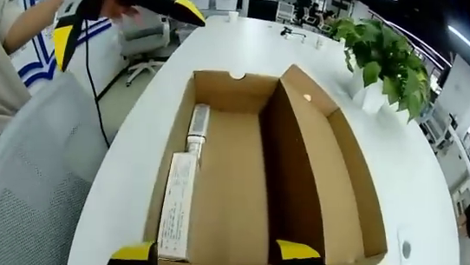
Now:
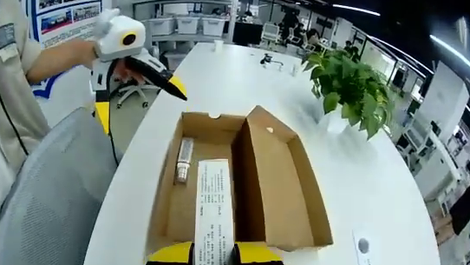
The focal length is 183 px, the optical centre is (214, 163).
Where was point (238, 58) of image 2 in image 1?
[255, 30]
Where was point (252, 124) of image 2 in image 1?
[288, 87]
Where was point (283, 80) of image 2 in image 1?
[308, 52]
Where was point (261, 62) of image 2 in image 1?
[281, 34]
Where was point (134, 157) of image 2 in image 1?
[133, 131]
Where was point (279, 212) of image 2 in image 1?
[334, 209]
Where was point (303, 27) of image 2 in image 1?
[319, 8]
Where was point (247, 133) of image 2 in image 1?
[282, 97]
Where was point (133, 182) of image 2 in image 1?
[130, 163]
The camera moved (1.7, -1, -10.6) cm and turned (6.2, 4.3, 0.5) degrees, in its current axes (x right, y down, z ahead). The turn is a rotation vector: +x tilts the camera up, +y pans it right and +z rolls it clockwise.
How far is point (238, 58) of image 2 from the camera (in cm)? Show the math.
Same point in image 1: (255, 30)
Lens distortion: too large to triangulate
Estimated depth ≈ 106.4 cm
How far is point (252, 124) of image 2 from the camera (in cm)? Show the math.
Same point in image 1: (288, 87)
Lens distortion: too large to triangulate
Estimated depth ≈ 40.4 cm
